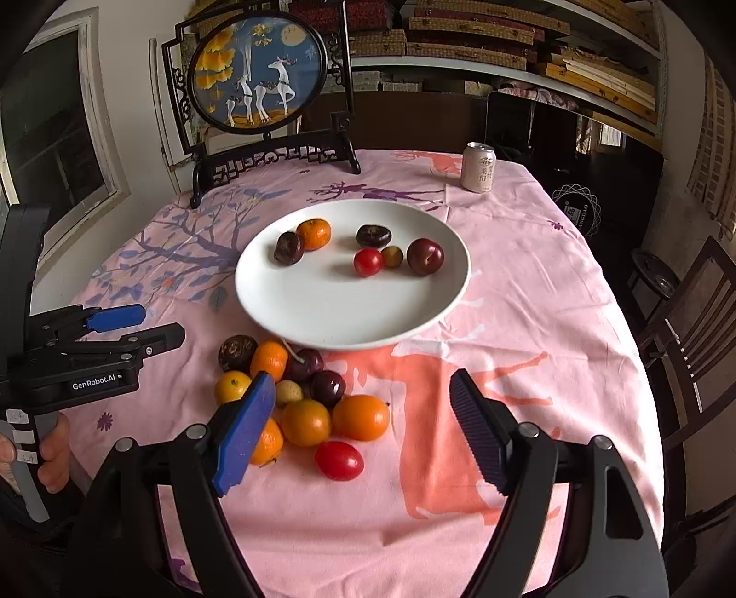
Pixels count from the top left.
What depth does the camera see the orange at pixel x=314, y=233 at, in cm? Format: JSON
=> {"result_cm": 32.8}
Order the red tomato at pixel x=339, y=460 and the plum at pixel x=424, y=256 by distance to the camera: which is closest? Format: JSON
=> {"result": "red tomato"}
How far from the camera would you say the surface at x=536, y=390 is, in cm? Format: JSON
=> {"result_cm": 20.2}
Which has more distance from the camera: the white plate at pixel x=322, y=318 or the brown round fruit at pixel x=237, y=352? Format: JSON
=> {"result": "white plate"}
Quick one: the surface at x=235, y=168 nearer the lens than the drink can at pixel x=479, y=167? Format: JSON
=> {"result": false}
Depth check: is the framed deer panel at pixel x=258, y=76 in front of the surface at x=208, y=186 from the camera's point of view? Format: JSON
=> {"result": true}
